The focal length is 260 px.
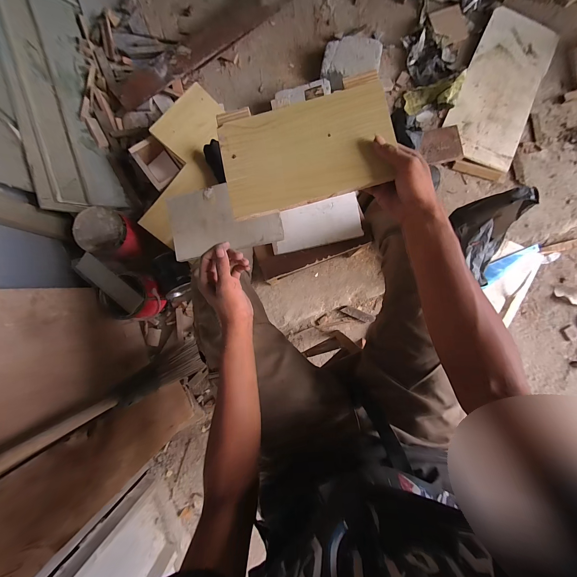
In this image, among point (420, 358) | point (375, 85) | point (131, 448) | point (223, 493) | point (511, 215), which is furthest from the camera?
point (511, 215)

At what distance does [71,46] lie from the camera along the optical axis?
3.157 feet

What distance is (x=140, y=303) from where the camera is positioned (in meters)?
0.809

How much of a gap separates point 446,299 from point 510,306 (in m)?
0.807

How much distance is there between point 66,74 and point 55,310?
870 millimetres

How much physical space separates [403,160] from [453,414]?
380 mm

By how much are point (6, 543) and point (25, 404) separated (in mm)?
259

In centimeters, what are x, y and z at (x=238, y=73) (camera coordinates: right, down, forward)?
(-19.2, -82.7, 98.9)

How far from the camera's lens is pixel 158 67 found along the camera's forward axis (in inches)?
37.36

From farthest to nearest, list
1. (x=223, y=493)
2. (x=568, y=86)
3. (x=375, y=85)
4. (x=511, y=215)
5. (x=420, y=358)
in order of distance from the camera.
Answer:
(x=568, y=86) → (x=511, y=215) → (x=420, y=358) → (x=375, y=85) → (x=223, y=493)

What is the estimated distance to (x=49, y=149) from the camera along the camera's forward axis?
0.824 m

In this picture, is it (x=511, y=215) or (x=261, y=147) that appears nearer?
(x=261, y=147)

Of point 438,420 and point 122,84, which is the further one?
point 122,84

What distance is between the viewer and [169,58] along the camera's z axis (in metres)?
0.945

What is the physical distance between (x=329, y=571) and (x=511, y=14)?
1.595 m

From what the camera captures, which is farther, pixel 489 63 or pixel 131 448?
pixel 489 63

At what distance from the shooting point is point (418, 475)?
0.349 meters

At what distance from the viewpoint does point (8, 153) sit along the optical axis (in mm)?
739

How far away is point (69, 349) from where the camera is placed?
28.11 inches

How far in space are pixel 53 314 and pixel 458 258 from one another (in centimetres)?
94.0

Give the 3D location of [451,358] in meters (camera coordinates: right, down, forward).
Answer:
(0.219, 0.093, 0.345)

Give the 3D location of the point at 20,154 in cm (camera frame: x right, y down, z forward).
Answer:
(-79.7, -39.7, 76.6)

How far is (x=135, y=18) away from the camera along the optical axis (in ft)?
3.297
